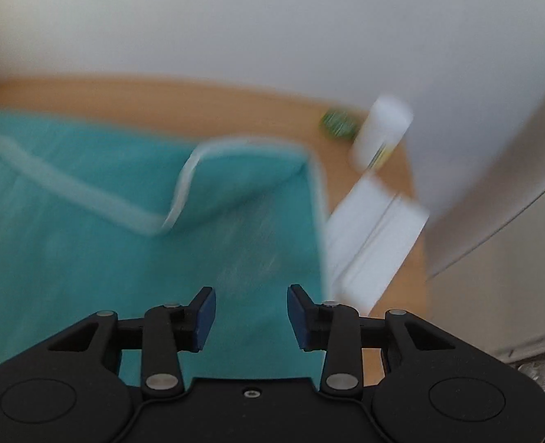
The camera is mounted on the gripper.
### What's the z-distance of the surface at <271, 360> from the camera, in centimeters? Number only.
20.6

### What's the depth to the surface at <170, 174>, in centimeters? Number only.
26.5

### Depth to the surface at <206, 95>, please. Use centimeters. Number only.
31.2

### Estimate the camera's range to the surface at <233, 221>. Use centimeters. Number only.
25.4

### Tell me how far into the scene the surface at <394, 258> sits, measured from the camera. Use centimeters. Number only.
23.1

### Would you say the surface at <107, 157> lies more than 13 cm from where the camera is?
Yes.

